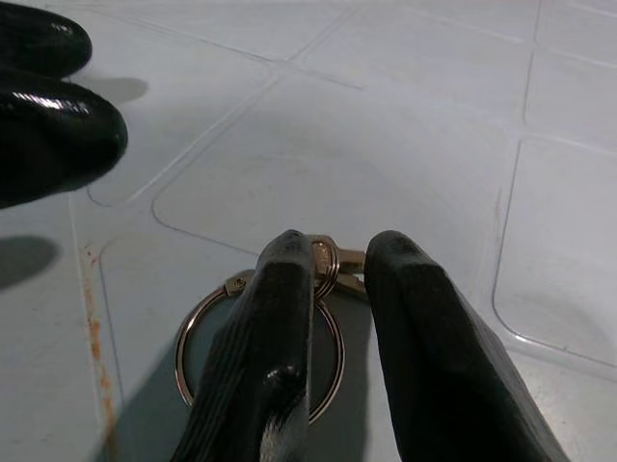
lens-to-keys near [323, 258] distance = 13cm
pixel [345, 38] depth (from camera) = 22cm
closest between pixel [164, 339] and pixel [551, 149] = Pixel [164, 339]
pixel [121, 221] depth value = 12cm
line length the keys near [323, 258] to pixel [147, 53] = 13cm
